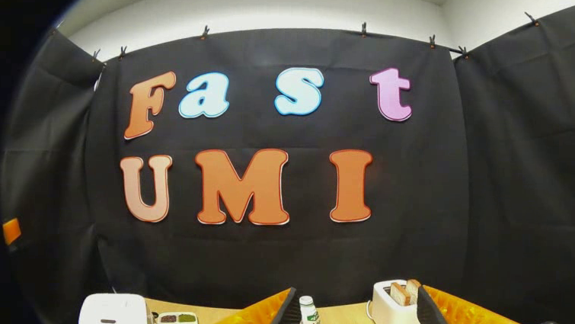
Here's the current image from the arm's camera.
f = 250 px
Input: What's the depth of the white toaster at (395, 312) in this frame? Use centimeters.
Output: 47.3 cm.
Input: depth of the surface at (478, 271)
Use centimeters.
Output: 72.5 cm.
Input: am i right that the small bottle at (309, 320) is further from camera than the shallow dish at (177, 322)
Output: Nope.
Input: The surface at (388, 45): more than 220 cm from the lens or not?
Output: Nope.
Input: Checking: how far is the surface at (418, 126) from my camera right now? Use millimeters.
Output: 941 mm.
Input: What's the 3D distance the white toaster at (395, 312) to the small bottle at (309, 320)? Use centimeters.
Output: 23.9 cm.
